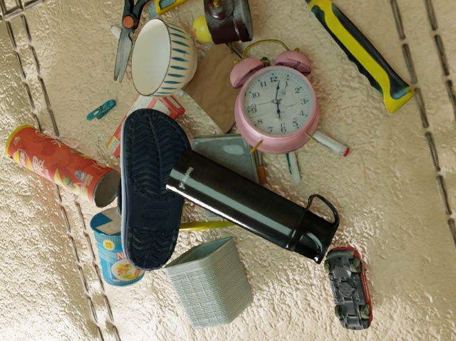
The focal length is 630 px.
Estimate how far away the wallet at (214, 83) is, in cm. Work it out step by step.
Opposite edges: (223, 44), (223, 132)
Actual span ~ 13.1 cm
Span in the image = 132 - 44 = 88 px
Depth = focal length * actual span / span in the image = 630 * 13.1 / 88 = 93.8 cm
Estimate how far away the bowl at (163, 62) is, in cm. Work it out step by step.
Opposite edges: (160, 19), (160, 96)
Actual span ~ 11.6 cm
Span in the image = 96 - 19 = 77 px
Depth = focal length * actual span / span in the image = 630 * 11.6 / 77 = 94.9 cm
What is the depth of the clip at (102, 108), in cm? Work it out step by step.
Opposite edges: (88, 120), (116, 101)
Actual span ~ 5.7 cm
Span in the image = sqrt((116 - 88)**2 + (120 - 101)**2) = 34 px
Depth = focal length * actual span / span in the image = 630 * 5.7 / 34 = 105.6 cm
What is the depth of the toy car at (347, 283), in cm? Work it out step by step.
Opposite edges: (339, 247), (359, 329)
Actual span ~ 11.9 cm
Span in the image = sqrt((359 - 339)**2 + (329 - 247)**2) = 84 px
Depth = focal length * actual span / span in the image = 630 * 11.9 / 84 = 89.2 cm
